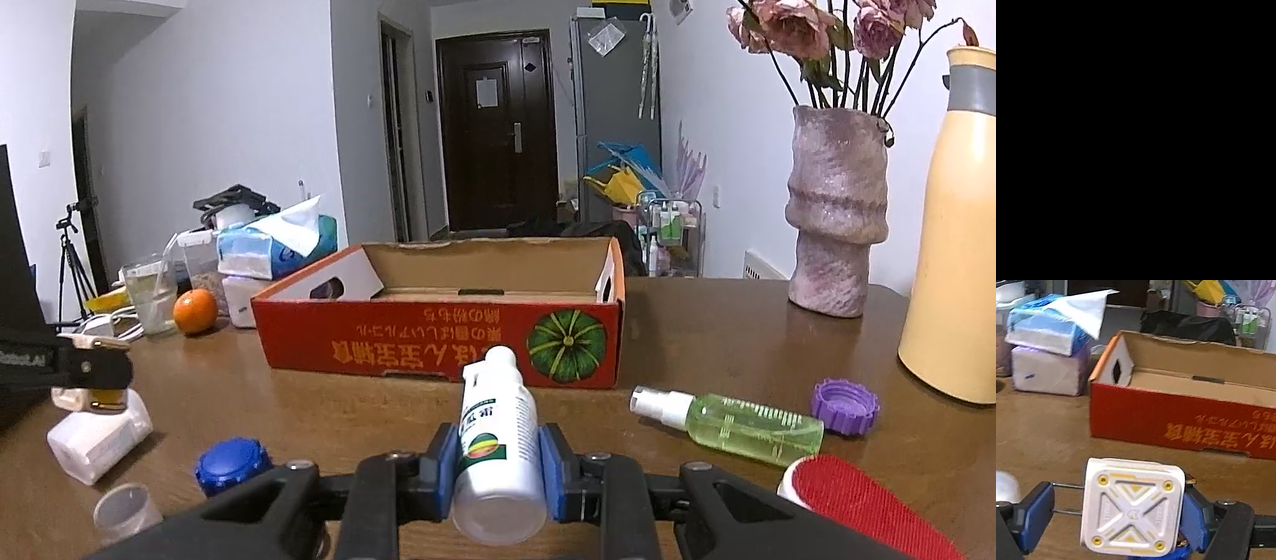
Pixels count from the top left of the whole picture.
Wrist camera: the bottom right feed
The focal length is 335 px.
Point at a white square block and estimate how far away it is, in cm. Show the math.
Pixel: (1132, 507)
Edge pixels: (1083, 503), (1180, 513)
Size in pixels = √((1180 - 1083)² + (513 - 503)²) = 98 px
Real size ≈ 3.8 cm
Distance = focal length × real size / size in pixels = 335 × 3.8 / 98 = 13.0 cm
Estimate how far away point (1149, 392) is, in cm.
34.3
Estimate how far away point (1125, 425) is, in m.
0.367
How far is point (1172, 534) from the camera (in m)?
0.125
